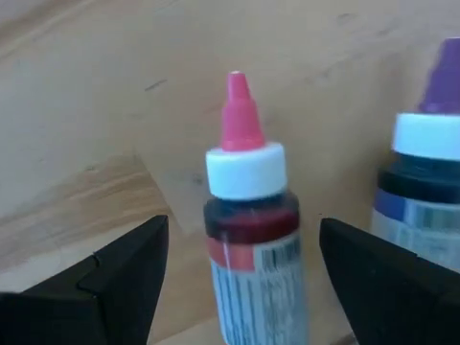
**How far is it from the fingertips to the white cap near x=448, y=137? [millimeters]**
73 millimetres

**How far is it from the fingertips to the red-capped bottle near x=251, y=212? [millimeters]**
13 millimetres

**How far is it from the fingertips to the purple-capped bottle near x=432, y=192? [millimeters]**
63 millimetres

